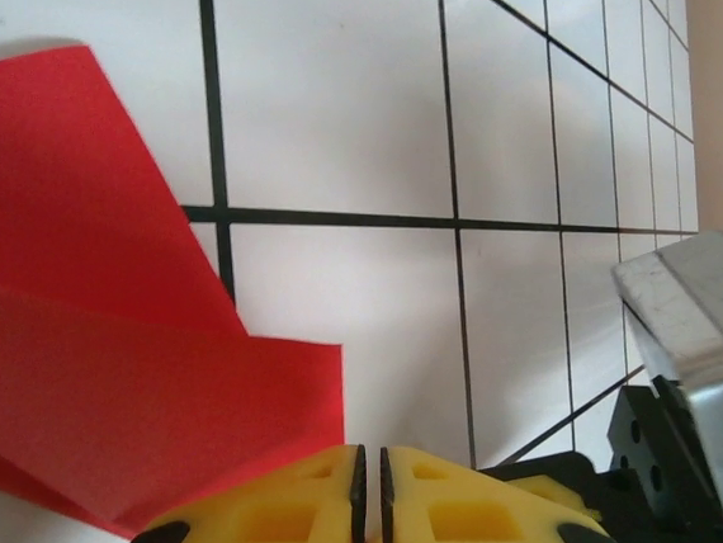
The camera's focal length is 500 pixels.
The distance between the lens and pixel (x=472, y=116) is 203 millimetres.
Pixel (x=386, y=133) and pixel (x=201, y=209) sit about 73 millimetres from each other.
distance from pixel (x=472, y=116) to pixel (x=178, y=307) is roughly 146 millimetres
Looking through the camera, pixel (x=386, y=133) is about 163 millimetres away.
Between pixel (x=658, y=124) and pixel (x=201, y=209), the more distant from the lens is pixel (x=658, y=124).
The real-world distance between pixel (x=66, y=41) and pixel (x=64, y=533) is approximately 91 millimetres.
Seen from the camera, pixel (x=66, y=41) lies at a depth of 95 millimetres.
